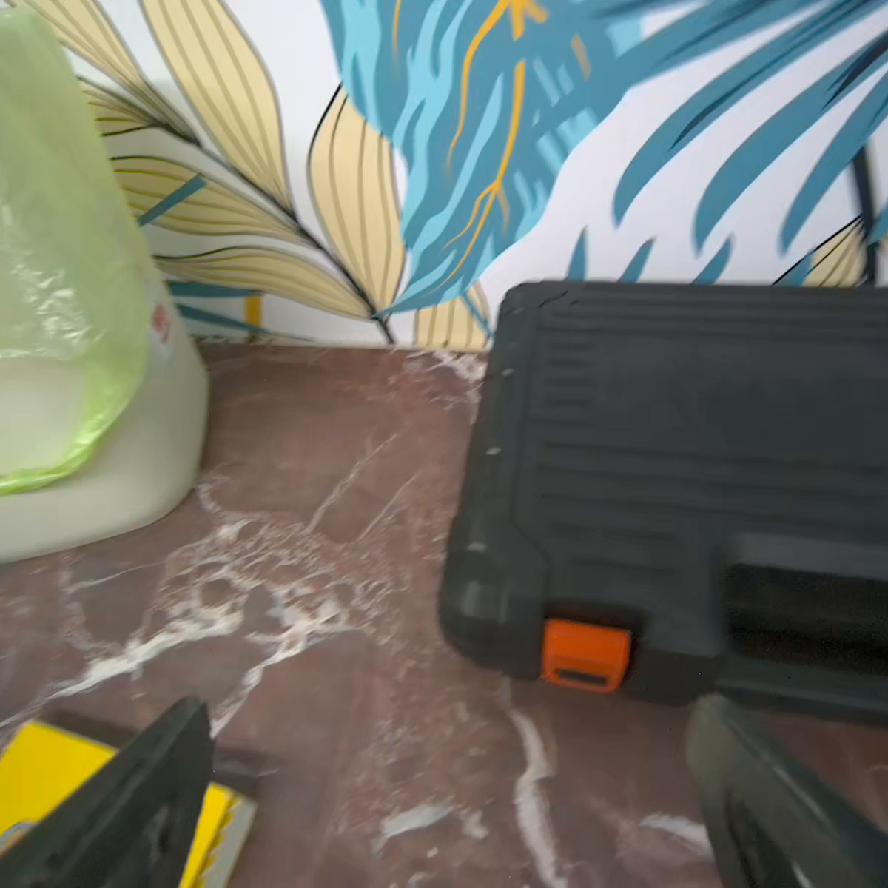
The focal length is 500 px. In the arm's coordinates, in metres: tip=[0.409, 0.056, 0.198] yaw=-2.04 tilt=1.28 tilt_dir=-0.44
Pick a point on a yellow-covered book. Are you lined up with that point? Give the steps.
Yellow-covered book: at (49, 760)
Spot straight below the gripper: (492, 880)
Error right in the image ≈ -0.227 m
Error up in the image ≈ 0.044 m
Image right, in the arm's axes = (cos(yaw), sin(yaw)) = (cos(-2.04), sin(-2.04)) = (-0.452, -0.892)
Image up, in the arm's axes = (-sin(yaw), cos(yaw)) = (0.892, -0.452)
Move = error right × image right + error up × image up = -0.227 × (-0.452, -0.892) + 0.044 × (0.892, -0.452) = (0.142, 0.183) m
Goal = tip + move = (0.409, 0.056) + (0.142, 0.183) = (0.551, 0.239) m
Length of the move = √(0.142² + 0.183²) = 0.232 m
Lined up (within 0.02 m)? 0.232 ≥ 0.02, so no
